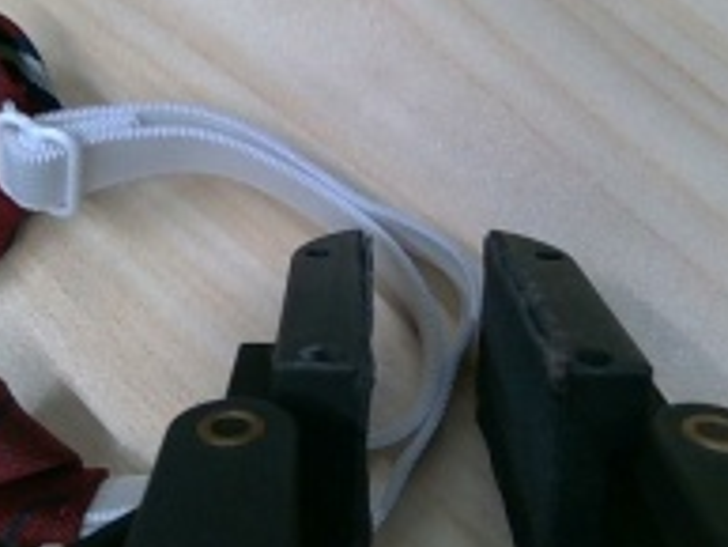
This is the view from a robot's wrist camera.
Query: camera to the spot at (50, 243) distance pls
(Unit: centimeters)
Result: 11.9 centimeters
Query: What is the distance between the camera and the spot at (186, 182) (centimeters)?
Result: 12.0 centimeters
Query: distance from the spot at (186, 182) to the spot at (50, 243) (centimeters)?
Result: 2.2 centimeters
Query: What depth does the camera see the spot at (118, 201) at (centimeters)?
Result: 12.0 centimeters
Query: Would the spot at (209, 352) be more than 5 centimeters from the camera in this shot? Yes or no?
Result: Yes
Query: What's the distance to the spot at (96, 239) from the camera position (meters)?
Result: 0.119 meters
